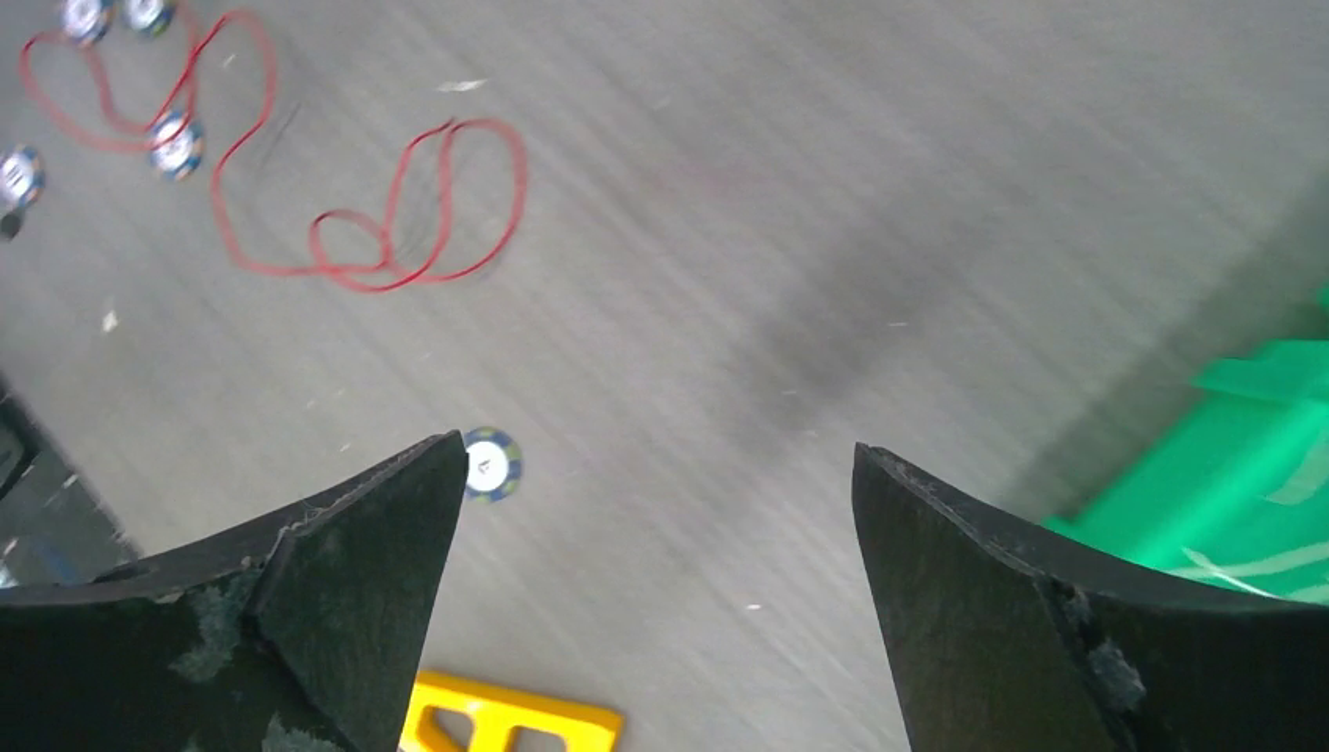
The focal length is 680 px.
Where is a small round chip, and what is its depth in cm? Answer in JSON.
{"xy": [491, 447], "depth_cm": 36.7}
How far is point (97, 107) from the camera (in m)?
0.430
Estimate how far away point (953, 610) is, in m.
0.097
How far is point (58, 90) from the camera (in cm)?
43.8
